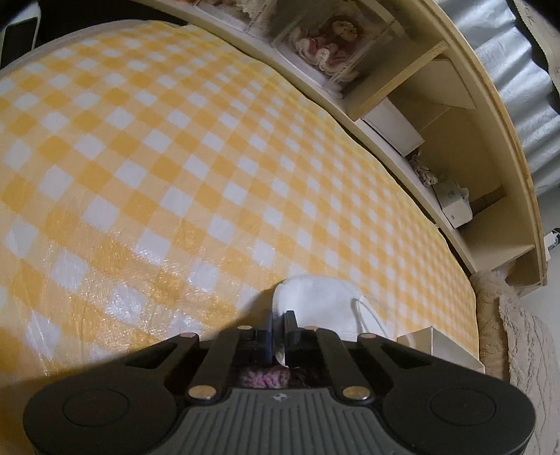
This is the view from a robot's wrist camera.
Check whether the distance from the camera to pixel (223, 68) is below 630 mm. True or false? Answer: true
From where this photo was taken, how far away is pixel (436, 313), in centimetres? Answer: roughly 40.3 cm
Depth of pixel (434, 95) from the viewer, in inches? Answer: roughly 17.8 in
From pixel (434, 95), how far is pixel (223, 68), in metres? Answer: roughly 0.498 m
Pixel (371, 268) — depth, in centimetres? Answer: roughly 30.7 cm
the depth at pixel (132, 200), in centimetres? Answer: roughly 14.8 cm
